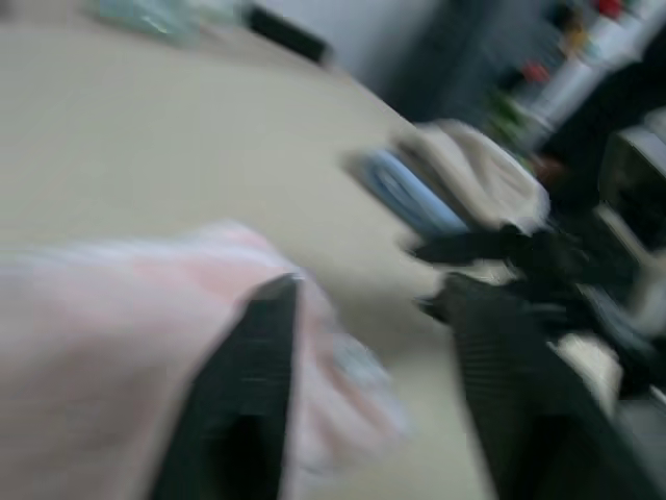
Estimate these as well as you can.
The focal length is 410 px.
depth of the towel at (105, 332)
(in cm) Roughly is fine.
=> 16 cm
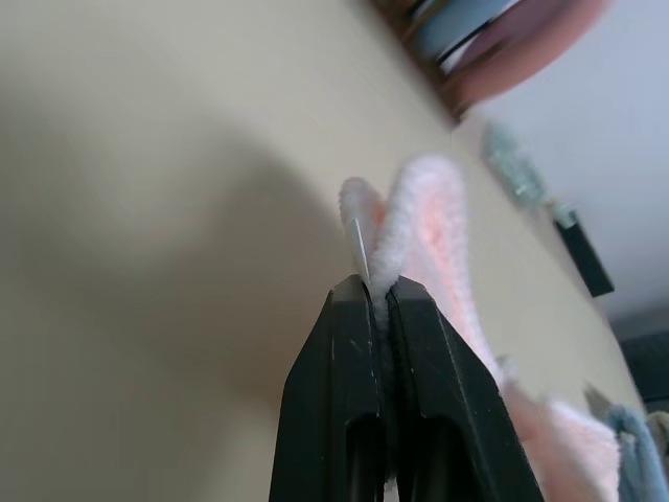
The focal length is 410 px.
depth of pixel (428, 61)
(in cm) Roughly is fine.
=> 46 cm
